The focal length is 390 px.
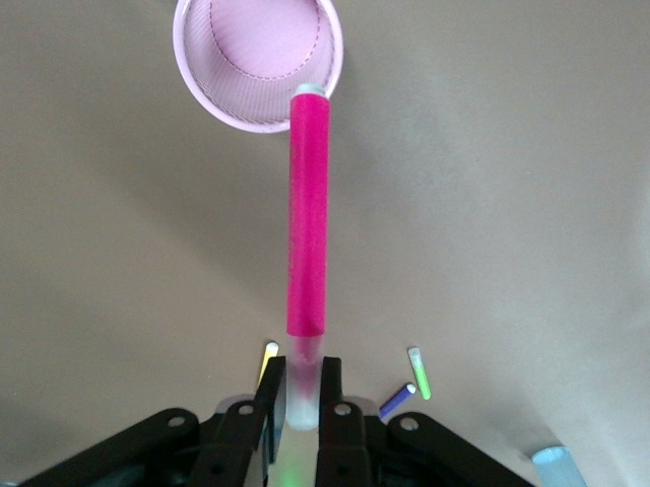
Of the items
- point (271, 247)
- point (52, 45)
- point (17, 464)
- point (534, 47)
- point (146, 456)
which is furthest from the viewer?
point (17, 464)

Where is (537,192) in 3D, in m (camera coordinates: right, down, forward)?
(0.216, -0.057, 0.403)

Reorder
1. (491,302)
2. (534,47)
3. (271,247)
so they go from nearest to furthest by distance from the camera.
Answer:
(534,47) < (271,247) < (491,302)

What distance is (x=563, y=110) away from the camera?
0.348 metres

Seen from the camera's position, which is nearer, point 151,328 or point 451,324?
point 151,328

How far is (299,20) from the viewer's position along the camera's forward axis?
0.275 meters

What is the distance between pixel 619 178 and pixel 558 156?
0.082 meters

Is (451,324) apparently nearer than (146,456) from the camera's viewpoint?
No

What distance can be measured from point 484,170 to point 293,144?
292 mm

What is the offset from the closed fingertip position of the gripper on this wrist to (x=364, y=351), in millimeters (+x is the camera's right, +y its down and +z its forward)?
(61, 84, 388)

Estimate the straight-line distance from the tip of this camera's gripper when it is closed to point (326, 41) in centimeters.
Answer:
20.4

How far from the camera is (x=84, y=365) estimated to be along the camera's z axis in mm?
510

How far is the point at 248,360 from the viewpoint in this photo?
21.16 inches

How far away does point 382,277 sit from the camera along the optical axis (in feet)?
1.514

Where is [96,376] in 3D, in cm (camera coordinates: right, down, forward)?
(-31.3, 17.5, 52.8)

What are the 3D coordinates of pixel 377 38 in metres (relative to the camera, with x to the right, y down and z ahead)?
(0.037, -0.159, 0.295)

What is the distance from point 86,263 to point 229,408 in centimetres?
36.0

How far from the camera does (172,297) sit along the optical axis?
448 mm

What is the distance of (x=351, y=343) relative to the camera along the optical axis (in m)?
0.537

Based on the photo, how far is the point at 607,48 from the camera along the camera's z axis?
12.47 inches

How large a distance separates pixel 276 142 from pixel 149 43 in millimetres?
118

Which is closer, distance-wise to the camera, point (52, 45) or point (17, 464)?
point (52, 45)

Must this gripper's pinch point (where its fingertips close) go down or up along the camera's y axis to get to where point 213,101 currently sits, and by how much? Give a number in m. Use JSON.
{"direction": "up", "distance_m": 0.146}

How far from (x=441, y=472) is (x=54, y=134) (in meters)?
0.366

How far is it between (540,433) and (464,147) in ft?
2.319

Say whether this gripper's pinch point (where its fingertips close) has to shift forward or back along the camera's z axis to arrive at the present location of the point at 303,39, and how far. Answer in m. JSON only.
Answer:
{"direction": "forward", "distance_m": 0.118}

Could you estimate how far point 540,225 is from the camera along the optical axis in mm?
433
